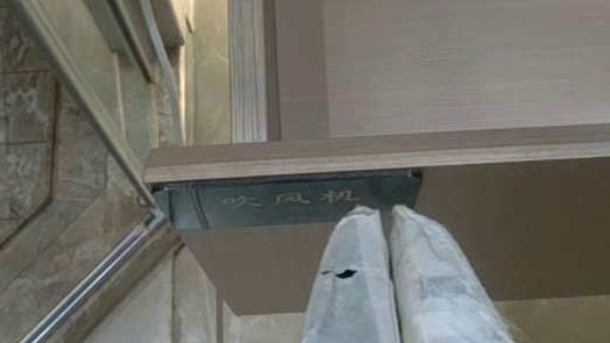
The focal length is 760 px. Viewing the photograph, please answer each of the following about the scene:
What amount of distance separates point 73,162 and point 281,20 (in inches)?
11.83

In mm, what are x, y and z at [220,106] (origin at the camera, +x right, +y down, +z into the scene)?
(-82, -61, 741)

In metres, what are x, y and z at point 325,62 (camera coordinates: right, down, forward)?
(0.012, -0.067, 0.483)

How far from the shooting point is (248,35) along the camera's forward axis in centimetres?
35.8

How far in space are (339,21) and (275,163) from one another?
0.26 m

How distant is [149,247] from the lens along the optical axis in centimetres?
67.4

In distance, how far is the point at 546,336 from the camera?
658 mm

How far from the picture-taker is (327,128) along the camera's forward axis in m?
0.47

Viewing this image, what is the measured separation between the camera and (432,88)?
47.4cm

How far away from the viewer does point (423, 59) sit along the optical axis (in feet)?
1.58

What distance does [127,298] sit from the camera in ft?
2.19

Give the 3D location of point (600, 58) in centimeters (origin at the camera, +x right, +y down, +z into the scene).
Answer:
(18.3, -7.0, 47.9)

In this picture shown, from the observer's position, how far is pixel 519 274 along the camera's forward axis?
35.4cm

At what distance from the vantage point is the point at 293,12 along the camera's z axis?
49.6cm

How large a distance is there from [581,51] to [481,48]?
0.06 m
